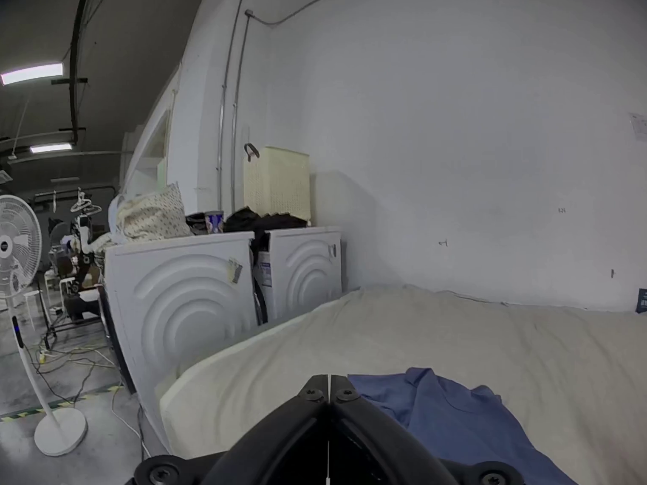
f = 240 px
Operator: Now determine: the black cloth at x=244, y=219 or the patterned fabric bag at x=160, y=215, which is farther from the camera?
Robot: The black cloth.
